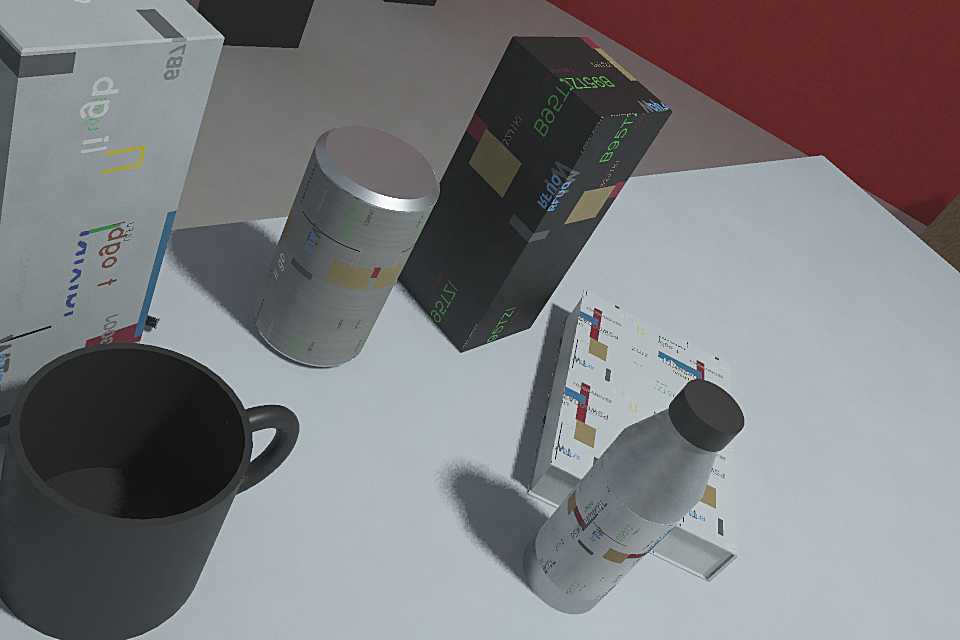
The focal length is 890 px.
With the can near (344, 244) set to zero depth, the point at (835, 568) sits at 13.0 centimetres.
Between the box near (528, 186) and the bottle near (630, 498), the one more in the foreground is the bottle.
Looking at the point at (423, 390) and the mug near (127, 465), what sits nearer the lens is the mug near (127, 465).
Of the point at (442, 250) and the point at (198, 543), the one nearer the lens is the point at (198, 543).
